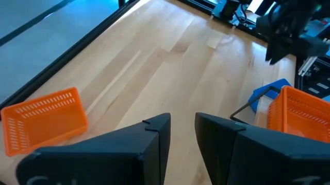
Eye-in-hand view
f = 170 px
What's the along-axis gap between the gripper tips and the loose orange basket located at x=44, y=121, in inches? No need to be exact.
~10 inches.
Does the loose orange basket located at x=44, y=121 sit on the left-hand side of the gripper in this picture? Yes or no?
Yes.
